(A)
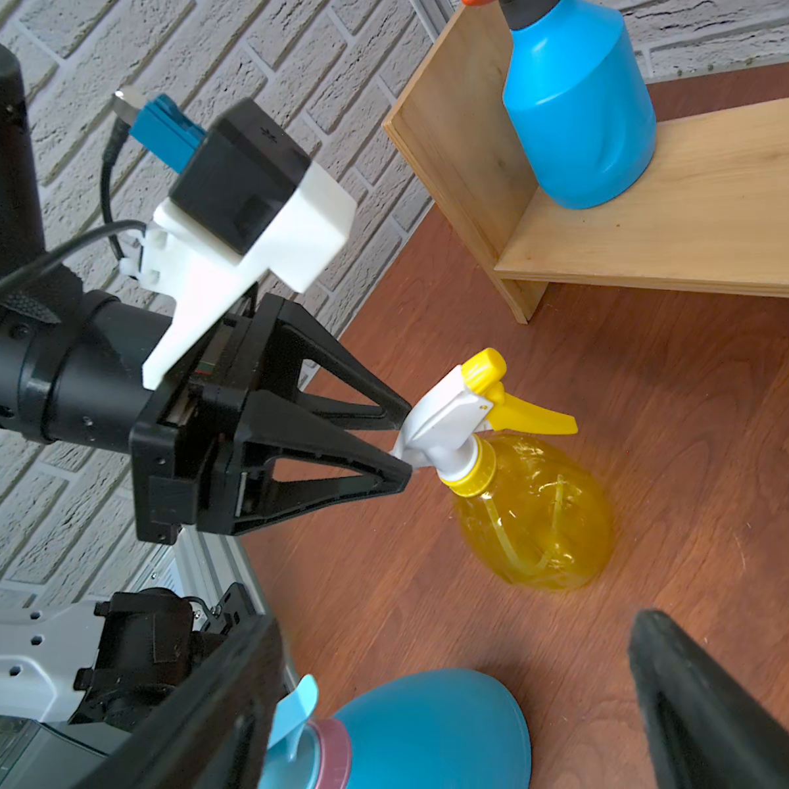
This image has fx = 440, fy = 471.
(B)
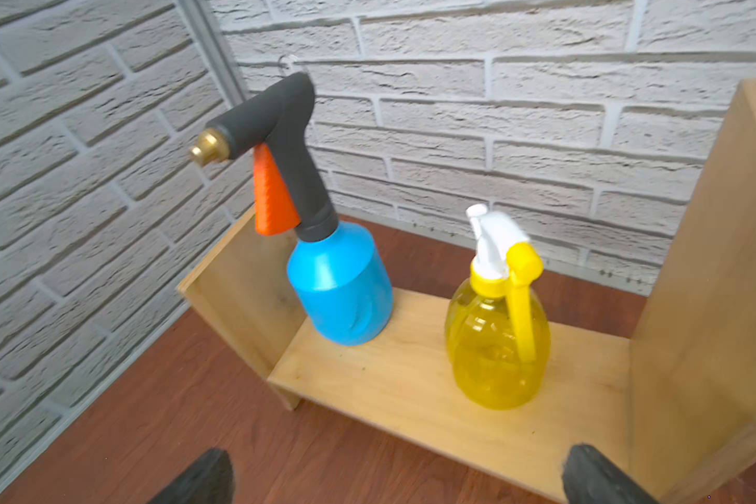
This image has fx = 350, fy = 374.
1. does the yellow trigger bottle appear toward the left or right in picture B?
Right
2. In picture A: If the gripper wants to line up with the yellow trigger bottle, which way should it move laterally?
Right
